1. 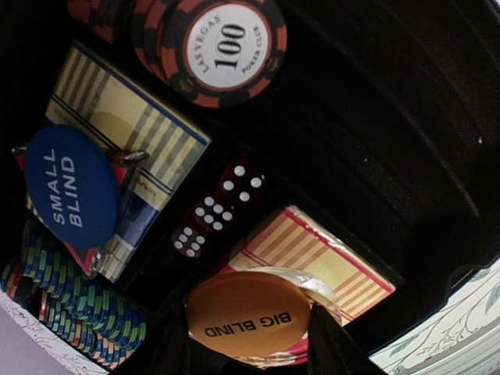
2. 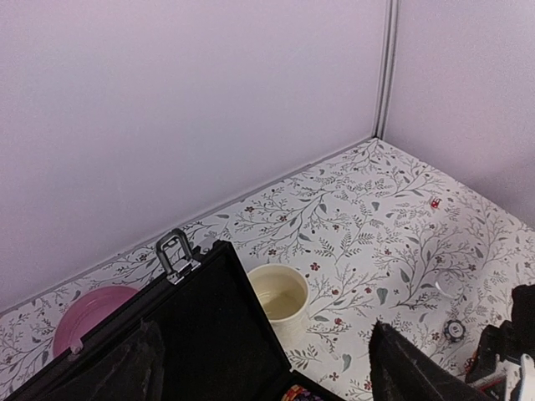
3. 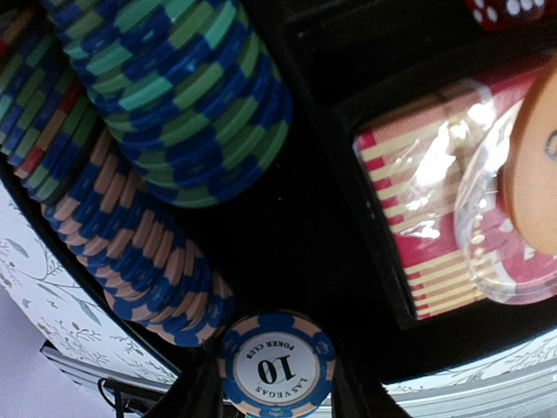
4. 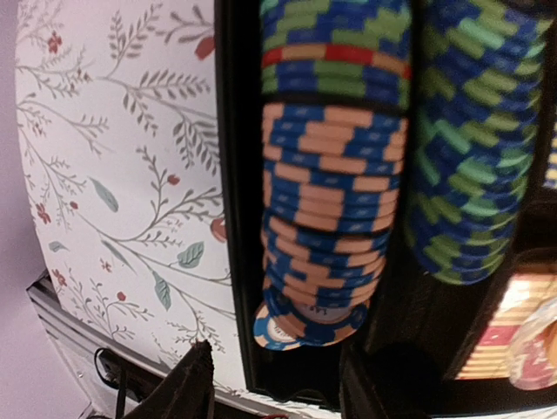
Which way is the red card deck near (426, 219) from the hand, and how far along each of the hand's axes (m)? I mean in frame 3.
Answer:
right 0.035, up 0.056 and back 0.006
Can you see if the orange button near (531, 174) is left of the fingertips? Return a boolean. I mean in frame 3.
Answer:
False
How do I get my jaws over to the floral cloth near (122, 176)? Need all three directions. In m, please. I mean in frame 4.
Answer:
left 0.080, up 0.041 and forward 0.069
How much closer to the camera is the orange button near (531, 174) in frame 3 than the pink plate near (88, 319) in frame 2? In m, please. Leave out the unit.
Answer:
0.342
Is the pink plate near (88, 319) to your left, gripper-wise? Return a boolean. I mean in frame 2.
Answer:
True
